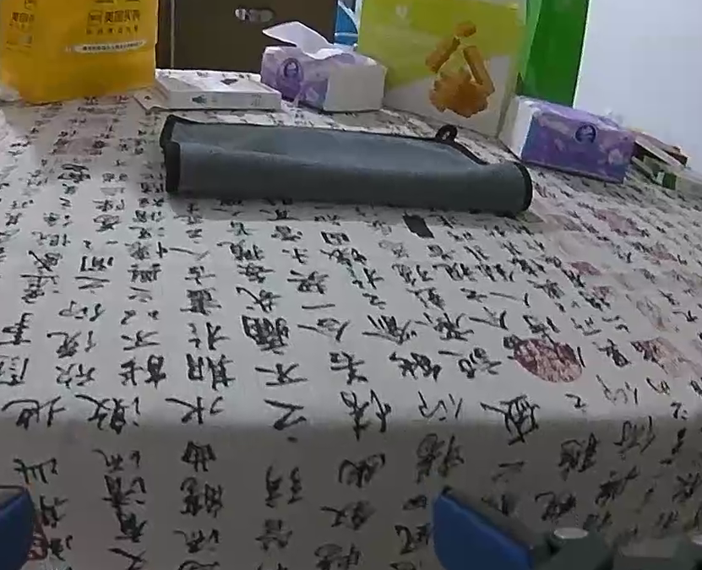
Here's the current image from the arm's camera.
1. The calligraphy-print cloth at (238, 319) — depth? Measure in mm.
around 297 mm
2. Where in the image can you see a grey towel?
(340, 167)
